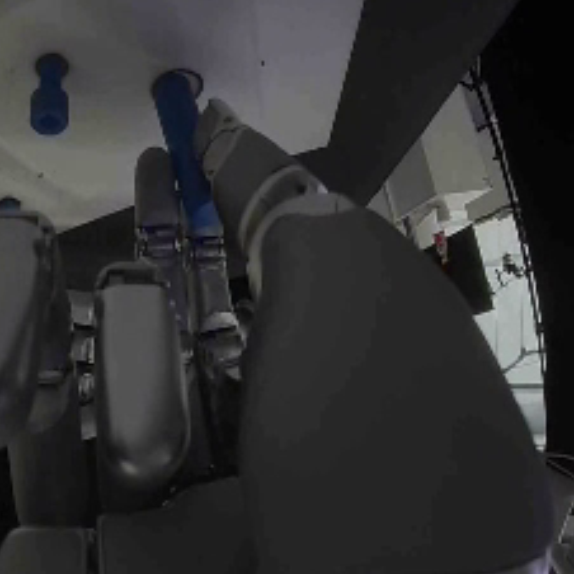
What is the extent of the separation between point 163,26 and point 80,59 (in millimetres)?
32

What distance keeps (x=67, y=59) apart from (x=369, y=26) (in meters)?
0.126

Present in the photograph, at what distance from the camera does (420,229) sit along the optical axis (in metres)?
1.707

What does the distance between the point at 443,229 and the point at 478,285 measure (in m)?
0.283

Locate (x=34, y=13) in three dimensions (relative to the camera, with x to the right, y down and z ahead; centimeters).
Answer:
(-7.5, -6.5, 7.2)

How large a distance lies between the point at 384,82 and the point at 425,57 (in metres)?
0.027

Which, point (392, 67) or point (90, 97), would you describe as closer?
point (90, 97)

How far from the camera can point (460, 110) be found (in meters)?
1.579

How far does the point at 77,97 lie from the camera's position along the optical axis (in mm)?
112

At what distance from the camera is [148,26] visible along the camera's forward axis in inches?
3.78

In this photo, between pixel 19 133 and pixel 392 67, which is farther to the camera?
pixel 392 67

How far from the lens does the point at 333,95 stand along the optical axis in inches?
7.12

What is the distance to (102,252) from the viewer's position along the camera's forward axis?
11.51 inches

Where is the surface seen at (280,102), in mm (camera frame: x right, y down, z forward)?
(-3, -78, 171)

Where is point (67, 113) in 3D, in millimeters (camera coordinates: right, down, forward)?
(-72, -46, 93)

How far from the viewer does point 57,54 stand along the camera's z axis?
0.089 meters

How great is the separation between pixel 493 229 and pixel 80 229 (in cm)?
331.5

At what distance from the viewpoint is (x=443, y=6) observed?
0.425 ft

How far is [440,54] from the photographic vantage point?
6.54 inches

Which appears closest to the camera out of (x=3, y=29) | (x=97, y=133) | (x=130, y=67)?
(x=3, y=29)

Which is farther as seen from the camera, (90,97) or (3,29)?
(90,97)

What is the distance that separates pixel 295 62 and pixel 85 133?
102 mm

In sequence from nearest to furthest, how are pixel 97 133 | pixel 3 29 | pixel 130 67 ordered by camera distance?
pixel 3 29, pixel 130 67, pixel 97 133
